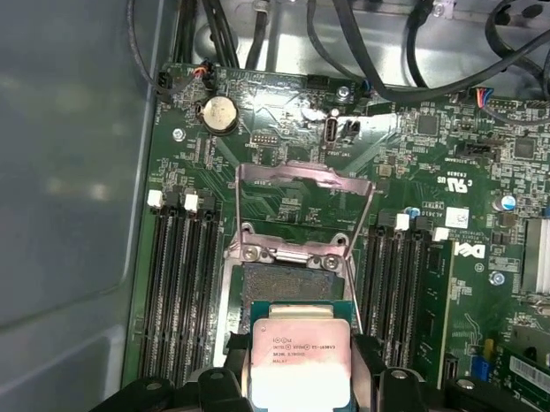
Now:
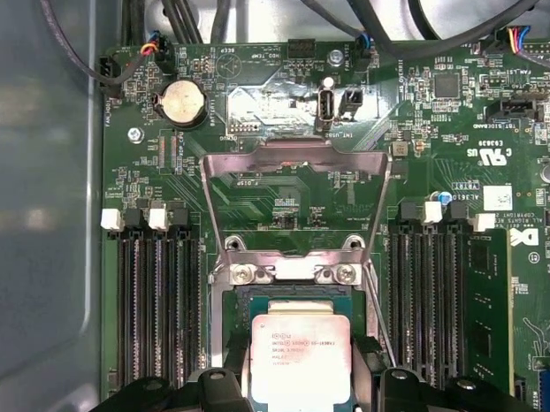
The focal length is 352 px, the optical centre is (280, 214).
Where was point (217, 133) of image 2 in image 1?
[243, 141]
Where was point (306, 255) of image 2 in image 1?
[302, 245]
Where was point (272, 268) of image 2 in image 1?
[274, 251]
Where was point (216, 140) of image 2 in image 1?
[241, 146]
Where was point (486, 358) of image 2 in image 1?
[429, 337]
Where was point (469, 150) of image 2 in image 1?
[439, 178]
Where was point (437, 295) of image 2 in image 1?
[400, 288]
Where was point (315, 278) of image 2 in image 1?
[307, 262]
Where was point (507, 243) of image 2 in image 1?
[452, 251]
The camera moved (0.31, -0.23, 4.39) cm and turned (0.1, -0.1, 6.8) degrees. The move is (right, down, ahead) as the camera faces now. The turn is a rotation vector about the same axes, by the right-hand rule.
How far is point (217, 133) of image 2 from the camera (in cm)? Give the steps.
Same point in image 1: (243, 141)
Lens distortion: small
Corrected for the turn = (243, 141) rotated by (-0.1, 0.1, -6.8) degrees = (235, 147)
Parallax in x = 235 − 217 = 18 px
Pixels from centre = 235 − 280 = -45 px
Depth = (focal length × move right − pixels from centre × move ahead) ÷ parallax = (352 × 0.31 − (-45) × 4.39) ÷ 18 = (109.12 − (-197.55)) ÷ 18 = 306.67 ÷ 18 = 17.0 cm
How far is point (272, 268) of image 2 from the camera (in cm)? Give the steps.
Same point in image 1: (274, 251)
Lens distortion: small
Corrected for the turn = (274, 251) rotated by (-0.1, 0.1, -6.8) degrees = (279, 252)
Parallax in y = 252 − 268 = -16 px
Pixels from centre = 252 − 214 = 38 px
Depth = (focal length × move down − pixels from centre × move ahead) ÷ parallax = (352 × (-0.23) − 38 × 4.39) ÷ (-16) = (-80.96 − 166.82) ÷ (-16) = -247.78 ÷ (-16) = 15.5 cm
